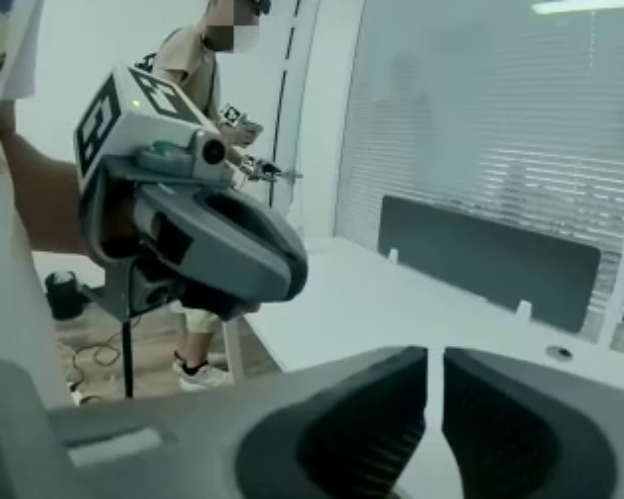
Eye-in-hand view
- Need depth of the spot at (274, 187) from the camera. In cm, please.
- 222.5 centimeters.
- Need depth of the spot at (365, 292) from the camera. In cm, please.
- 88.0 centimeters.
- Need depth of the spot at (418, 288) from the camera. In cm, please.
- 88.9 centimeters.
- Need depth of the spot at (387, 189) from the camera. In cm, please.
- 112.2 centimeters.
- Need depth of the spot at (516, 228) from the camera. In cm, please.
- 65.5 centimeters.
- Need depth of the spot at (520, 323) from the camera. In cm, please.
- 64.8 centimeters.
